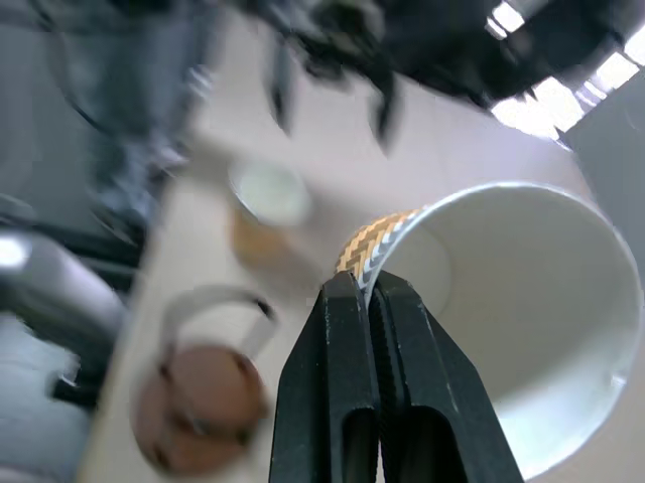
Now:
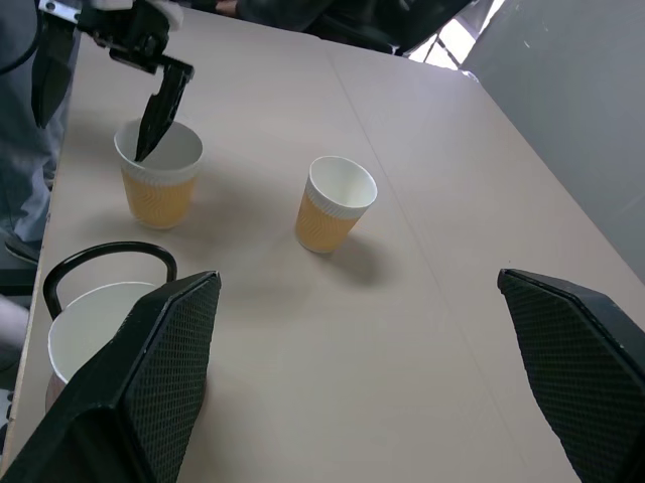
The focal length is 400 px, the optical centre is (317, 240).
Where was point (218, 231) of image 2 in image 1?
[297, 263]
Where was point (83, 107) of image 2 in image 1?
[202, 121]
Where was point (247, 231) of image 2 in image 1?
[323, 268]
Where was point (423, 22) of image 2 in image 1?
[528, 83]
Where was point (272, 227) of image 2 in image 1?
hidden
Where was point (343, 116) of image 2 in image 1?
[431, 168]
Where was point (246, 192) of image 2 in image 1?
[328, 229]
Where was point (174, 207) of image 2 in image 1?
[266, 235]
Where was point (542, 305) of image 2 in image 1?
on the gripper
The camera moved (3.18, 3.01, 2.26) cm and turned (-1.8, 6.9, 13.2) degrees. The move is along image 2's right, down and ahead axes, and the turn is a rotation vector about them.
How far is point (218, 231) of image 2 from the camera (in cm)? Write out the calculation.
Same point in image 1: (297, 263)
Lens distortion: small
With the camera's turn undone = (297, 263) rotated by (1.8, -6.9, -13.2) degrees = (253, 260)
Parallax in x = 253 − 218 = 35 px
Pixels from centre = 253 − 317 = -64 px
Depth = (focal length × move right − pixels from centre × move ahead) / parallax = (400 × 3.18 − (-64) × 2.26) / 35 = (1272 − (-144.64)) / 35 = 1416.64 / 35 = 40.5 cm
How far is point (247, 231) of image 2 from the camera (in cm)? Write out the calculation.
Same point in image 1: (323, 268)
Lens distortion: small
With the camera's turn undone = (323, 268) rotated by (1.8, -6.9, -13.2) degrees = (280, 259)
Parallax in x = 280 − 247 = 33 px
Pixels from centre = 280 − 317 = -37 px
Depth = (focal length × move right − pixels from centre × move ahead) / parallax = (400 × 3.18 − (-37) × 2.26) / 33 = (1272 − (-83.62)) / 33 = 1355.62 / 33 = 41.1 cm
